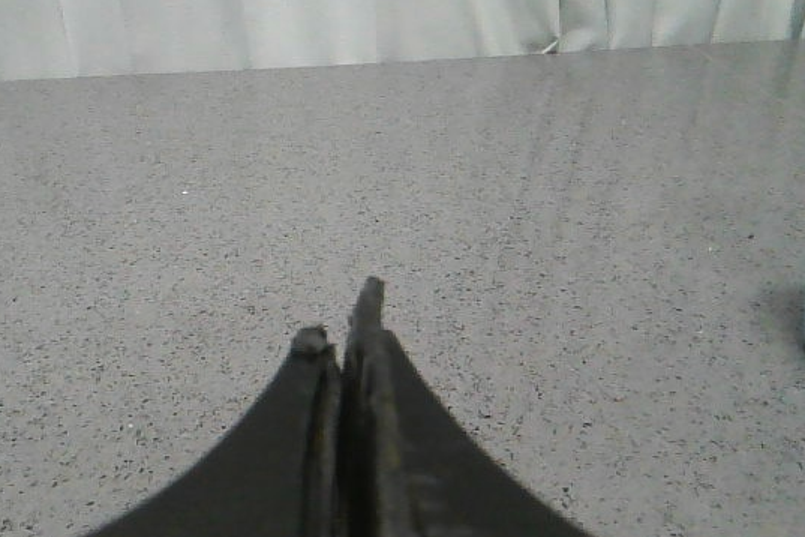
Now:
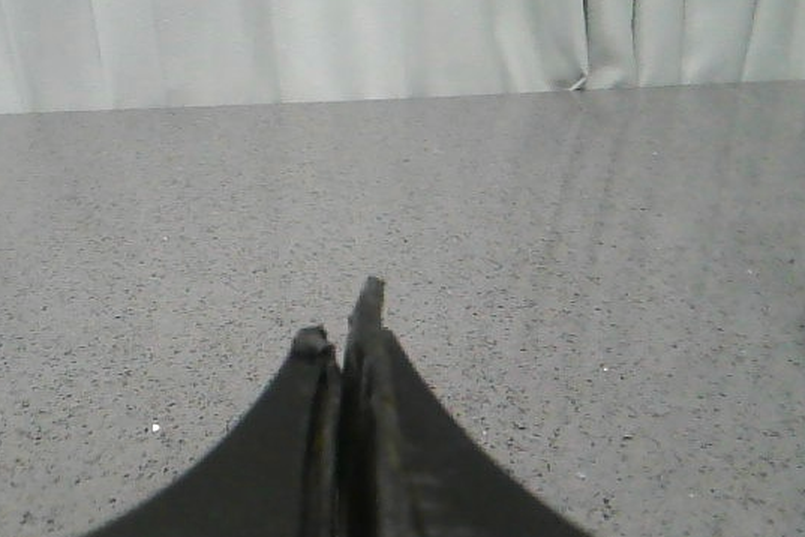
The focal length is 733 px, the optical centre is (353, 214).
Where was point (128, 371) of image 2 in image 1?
[101, 365]
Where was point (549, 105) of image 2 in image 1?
[521, 70]
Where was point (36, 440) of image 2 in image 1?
[12, 441]
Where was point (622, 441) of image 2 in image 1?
[582, 428]
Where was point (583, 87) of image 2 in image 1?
[555, 50]
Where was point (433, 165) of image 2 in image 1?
[404, 137]
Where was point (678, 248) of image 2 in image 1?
[642, 224]
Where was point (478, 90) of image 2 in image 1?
[450, 54]
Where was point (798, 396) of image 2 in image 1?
[750, 379]
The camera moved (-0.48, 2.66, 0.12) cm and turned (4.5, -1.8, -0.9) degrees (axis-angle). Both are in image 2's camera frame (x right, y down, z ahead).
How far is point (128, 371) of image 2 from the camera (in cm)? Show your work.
Match in image 1: (101, 365)
Lens distortion: small
Corrected for the turn = (101, 365) rotated by (-4.5, 1.8, 0.9) degrees = (119, 420)
Disparity in y = 420 − 371 = 49 px
Pixels from centre = 420 − 214 = 206 px
Depth = (focal length × move down − pixels from centre × move ahead) ÷ disparity = (733 × 2.66 − 206 × 0.12) ÷ 49 = (1949.78 − 24.72) ÷ 49 = 1925.06 ÷ 49 = 39.3 cm
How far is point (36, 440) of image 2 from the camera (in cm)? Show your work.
Match in image 1: (12, 441)
Lens distortion: small
Corrected for the turn = (12, 441) rotated by (-4.5, 1.8, 0.9) degrees = (27, 497)
Disparity in y = 497 − 440 = 57 px
Pixels from centre = 497 − 214 = 283 px
Depth = (focal length × move down − pixels from centre × move ahead) ÷ disparity = (733 × 2.66 − 283 × 0.12) ÷ 57 = (1949.78 − 33.96) ÷ 57 = 1915.82 ÷ 57 = 33.6 cm
